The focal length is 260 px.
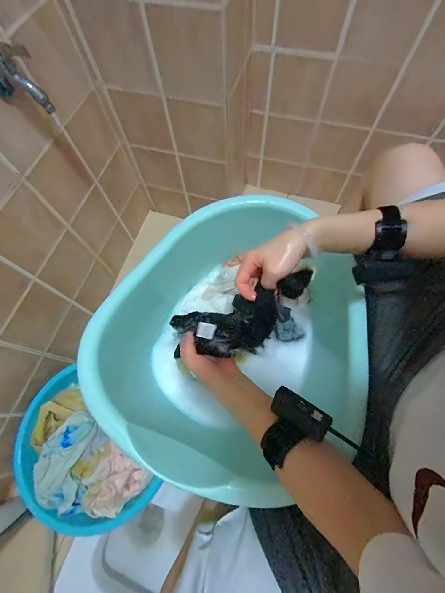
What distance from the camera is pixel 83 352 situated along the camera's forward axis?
42.7 cm

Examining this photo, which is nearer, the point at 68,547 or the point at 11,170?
the point at 11,170

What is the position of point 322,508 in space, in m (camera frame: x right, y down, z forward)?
(0.110, 0.234, 0.290)

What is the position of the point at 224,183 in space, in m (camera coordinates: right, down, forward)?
(0.006, -0.335, 0.783)

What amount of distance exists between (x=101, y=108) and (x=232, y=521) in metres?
0.893

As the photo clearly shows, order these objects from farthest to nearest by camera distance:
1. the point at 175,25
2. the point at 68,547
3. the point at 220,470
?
1. the point at 68,547
2. the point at 175,25
3. the point at 220,470

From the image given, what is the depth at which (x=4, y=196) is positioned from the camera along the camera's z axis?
491 millimetres

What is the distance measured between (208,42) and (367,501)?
28.84 inches

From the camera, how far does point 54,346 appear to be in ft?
2.325

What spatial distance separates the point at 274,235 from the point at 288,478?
18.43 inches

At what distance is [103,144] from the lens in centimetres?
71.2

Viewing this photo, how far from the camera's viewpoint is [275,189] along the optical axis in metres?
1.023

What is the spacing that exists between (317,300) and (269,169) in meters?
0.572

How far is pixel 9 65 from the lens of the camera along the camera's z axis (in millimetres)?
398

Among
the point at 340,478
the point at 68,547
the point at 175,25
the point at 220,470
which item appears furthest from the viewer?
the point at 68,547

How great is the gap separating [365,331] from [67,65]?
80.4cm

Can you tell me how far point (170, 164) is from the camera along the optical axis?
0.764 metres

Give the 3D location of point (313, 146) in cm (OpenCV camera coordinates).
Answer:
(28.2, -46.6, 81.6)

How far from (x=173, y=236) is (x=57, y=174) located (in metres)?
0.300

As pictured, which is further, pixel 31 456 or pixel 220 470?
pixel 31 456

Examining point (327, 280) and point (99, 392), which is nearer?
point (99, 392)

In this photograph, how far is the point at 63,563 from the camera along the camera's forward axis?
27.03 inches

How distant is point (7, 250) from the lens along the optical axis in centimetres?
52.0
